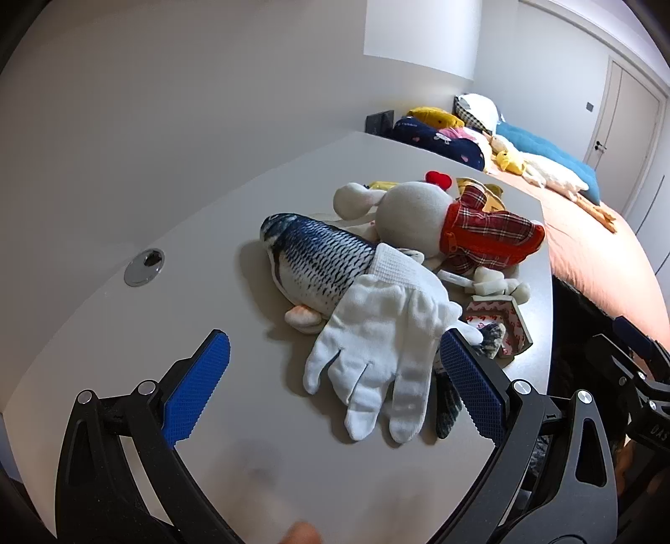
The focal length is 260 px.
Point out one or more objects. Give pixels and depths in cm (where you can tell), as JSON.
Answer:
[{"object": "grey table", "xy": [138, 335], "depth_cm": 20.2}, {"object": "white knit glove", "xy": [377, 335], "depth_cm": 19.1}, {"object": "blue-scaled plush fish", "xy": [314, 260], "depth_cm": 22.0}, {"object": "round cable port", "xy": [145, 268]}, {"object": "red plaid jacket", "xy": [490, 230], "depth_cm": 22.8}]

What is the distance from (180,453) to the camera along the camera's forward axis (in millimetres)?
134

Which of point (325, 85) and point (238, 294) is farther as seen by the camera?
point (325, 85)

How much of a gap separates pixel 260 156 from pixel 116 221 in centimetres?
26.4

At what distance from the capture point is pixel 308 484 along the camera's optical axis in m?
0.133

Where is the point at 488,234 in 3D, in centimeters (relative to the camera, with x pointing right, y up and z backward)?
(15.6, 3.3, -23.0)

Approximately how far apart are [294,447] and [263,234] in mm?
207

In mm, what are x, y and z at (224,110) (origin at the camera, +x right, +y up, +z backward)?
(-161, 226, -298)

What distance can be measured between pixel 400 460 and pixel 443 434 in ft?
0.126

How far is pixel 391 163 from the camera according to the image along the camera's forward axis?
48.1 cm

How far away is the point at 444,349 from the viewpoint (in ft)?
0.342

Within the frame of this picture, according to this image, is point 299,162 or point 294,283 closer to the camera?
point 294,283

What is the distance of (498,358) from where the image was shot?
20.4cm

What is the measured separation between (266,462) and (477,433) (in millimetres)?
167

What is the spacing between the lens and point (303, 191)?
1.283ft

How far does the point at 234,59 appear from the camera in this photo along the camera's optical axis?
0.839 ft

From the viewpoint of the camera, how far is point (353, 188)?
0.862ft

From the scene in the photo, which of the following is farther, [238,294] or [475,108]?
[475,108]
